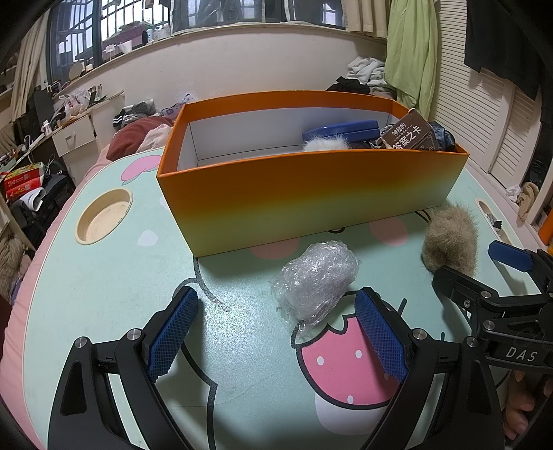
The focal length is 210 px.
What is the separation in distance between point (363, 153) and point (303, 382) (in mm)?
124

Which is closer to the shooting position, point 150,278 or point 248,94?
point 150,278

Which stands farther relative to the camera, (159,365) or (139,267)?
(139,267)

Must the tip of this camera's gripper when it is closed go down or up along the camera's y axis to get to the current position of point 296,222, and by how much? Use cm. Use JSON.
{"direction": "up", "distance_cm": 4.1}

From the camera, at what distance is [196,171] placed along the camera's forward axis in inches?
3.48

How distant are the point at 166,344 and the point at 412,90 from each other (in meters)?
1.320

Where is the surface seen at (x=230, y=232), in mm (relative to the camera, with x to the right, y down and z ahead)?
(-27, 0, 127)

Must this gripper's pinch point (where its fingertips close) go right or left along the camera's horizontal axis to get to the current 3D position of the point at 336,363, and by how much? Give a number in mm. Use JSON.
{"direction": "right", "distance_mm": 33}

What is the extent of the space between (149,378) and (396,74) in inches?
54.46

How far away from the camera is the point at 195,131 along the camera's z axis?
183 millimetres

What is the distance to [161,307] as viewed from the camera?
0.115 metres

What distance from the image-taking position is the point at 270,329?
109 millimetres

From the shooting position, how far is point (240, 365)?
96mm

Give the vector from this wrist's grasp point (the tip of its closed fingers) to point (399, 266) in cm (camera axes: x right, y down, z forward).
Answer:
(8.8, -1.1, 0.3)

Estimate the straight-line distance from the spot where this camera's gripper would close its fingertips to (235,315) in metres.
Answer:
0.030

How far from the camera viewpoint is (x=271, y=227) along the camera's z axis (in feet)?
0.434

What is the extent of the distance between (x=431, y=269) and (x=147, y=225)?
23.2 cm

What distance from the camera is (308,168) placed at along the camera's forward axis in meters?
0.102

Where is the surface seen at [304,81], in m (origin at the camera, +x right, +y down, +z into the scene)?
(0.189, -0.992, 1.133)

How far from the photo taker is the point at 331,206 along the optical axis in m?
0.131

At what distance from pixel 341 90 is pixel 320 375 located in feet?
4.395

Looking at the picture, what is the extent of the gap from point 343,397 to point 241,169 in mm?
125

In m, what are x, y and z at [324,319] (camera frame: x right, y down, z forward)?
(0.027, 0.049, 0.112)

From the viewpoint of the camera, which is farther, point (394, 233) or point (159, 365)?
point (394, 233)

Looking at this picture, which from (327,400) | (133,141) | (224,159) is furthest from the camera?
(133,141)

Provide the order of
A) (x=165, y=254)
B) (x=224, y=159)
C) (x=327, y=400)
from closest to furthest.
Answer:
(x=327, y=400) → (x=165, y=254) → (x=224, y=159)

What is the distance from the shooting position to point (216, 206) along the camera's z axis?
10.8cm
